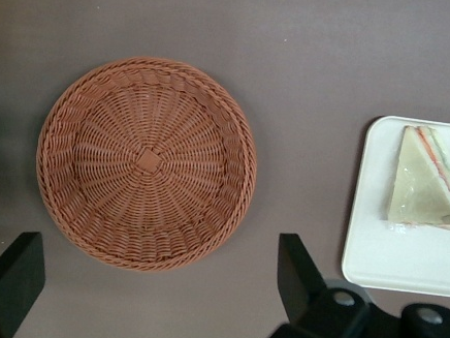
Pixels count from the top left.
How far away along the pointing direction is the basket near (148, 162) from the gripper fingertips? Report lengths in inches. 15.8 inches
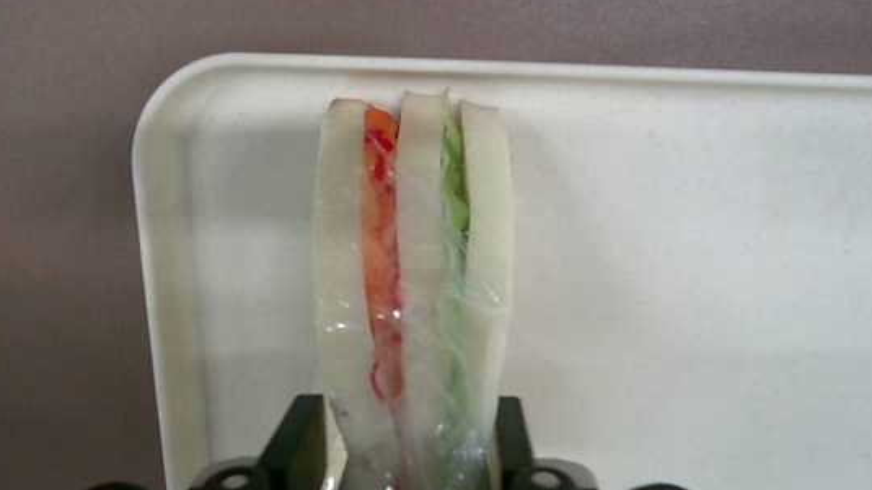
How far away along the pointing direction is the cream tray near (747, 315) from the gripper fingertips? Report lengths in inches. 1.4 inches
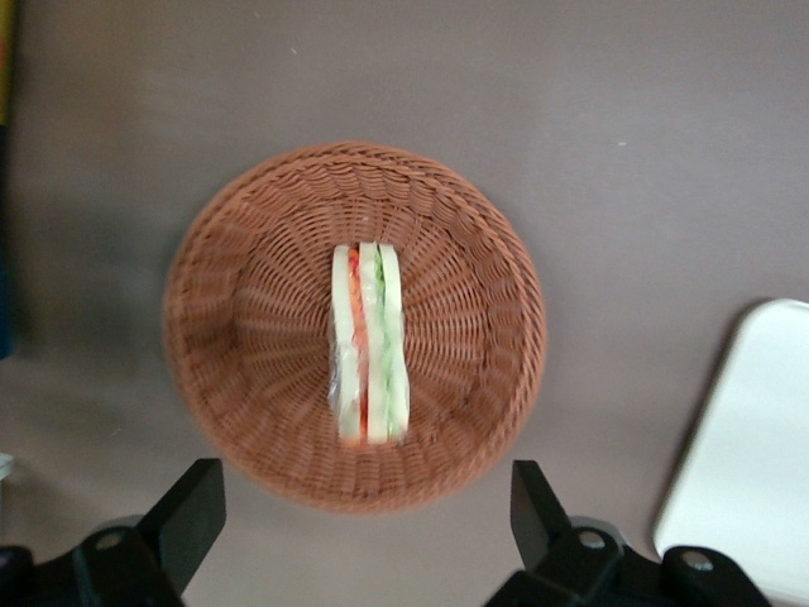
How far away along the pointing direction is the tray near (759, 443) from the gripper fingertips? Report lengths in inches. 9.7 inches
